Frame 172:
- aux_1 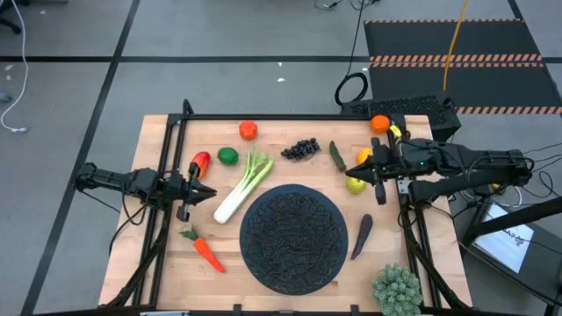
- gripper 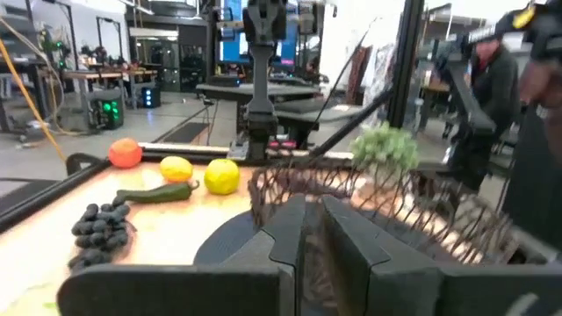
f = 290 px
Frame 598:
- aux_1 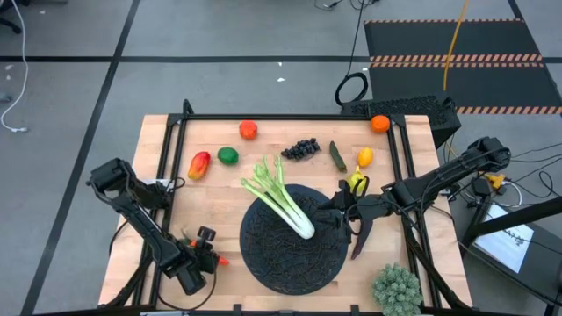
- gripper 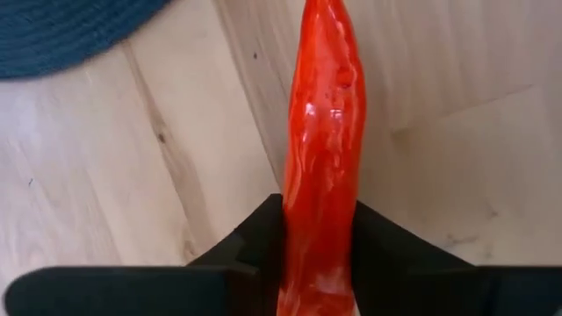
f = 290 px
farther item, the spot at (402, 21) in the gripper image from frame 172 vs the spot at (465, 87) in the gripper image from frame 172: the spot at (465, 87) in the gripper image from frame 172
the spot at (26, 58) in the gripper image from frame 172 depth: 3603 mm
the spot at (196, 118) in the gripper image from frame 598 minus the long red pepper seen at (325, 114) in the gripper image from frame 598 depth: 40 mm
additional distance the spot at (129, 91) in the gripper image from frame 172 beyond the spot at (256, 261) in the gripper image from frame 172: 5301 mm
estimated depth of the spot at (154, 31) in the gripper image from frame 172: 5184 mm
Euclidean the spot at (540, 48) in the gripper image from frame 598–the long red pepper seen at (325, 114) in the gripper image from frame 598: 70 mm
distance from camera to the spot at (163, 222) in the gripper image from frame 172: 471 mm
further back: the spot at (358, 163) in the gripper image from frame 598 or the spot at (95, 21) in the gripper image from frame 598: the spot at (95, 21) in the gripper image from frame 598
